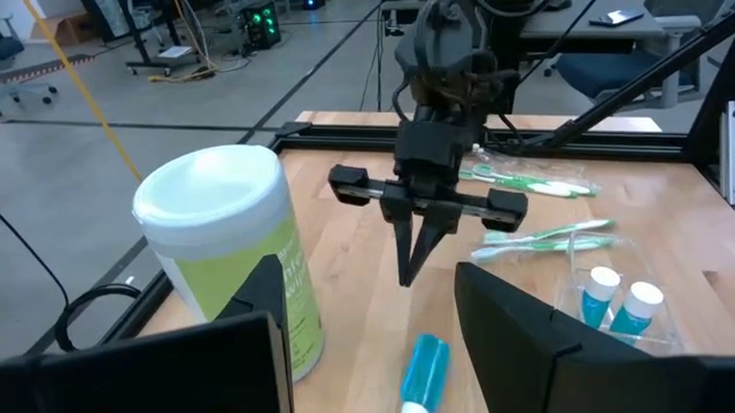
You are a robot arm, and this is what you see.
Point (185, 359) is 12.1 inches above the table.
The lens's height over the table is 13.8 inches.
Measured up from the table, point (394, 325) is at 0.0 inches.
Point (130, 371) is 12.1 inches above the table.
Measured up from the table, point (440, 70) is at 9.9 inches.
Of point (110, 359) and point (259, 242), point (110, 359) is higher.
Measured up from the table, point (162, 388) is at 12.0 inches.
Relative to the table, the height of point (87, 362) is 12.3 inches.
